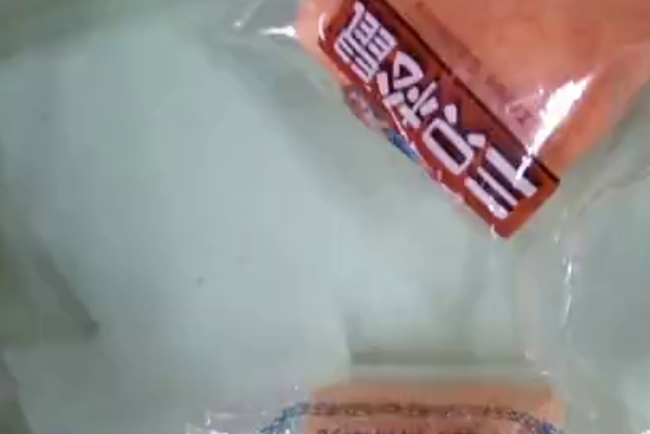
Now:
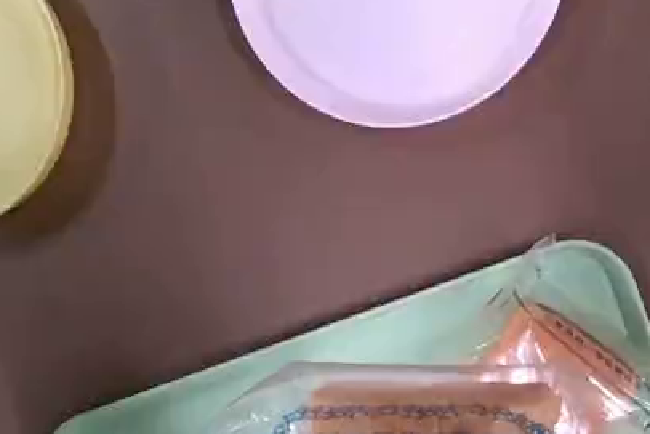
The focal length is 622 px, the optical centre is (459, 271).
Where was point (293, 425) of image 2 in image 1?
moved
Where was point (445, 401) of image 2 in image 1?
moved
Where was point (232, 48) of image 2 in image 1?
out of view
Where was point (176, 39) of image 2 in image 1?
out of view
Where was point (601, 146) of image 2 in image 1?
out of view
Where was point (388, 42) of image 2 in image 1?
out of view
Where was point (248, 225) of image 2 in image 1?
out of view
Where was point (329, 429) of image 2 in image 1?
moved
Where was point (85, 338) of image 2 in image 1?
out of view
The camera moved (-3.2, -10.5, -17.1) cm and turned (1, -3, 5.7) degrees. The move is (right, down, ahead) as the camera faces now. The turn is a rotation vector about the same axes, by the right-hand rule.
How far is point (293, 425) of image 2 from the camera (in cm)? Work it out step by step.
Match in image 1: it moved, so can't triangulate
Depth ≈ 17.7 cm
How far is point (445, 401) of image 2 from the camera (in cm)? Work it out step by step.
Match in image 1: it moved, so can't triangulate
Depth ≈ 16.9 cm
